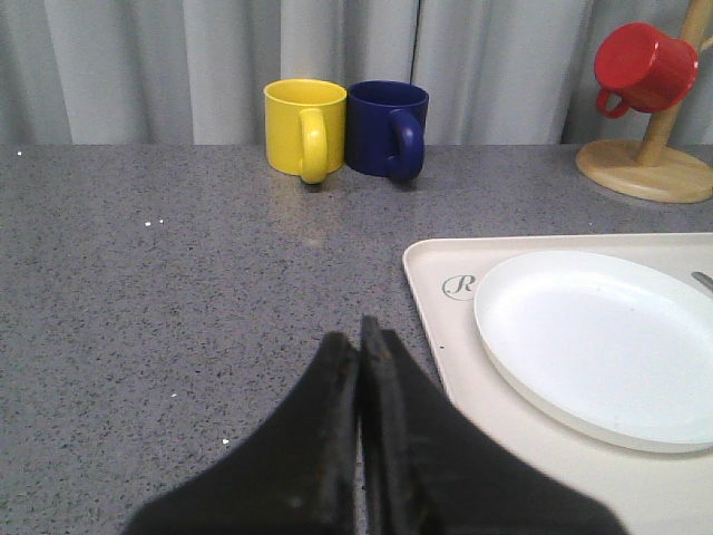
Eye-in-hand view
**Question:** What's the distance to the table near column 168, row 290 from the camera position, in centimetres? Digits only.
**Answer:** 41.4

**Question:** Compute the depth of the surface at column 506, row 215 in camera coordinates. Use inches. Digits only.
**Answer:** 21.1

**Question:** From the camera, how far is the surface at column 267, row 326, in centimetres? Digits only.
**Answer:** 38.5

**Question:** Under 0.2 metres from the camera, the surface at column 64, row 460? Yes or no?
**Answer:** no

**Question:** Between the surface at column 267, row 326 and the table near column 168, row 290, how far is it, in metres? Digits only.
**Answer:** 0.087

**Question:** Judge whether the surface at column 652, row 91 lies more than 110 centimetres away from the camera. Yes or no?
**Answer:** no

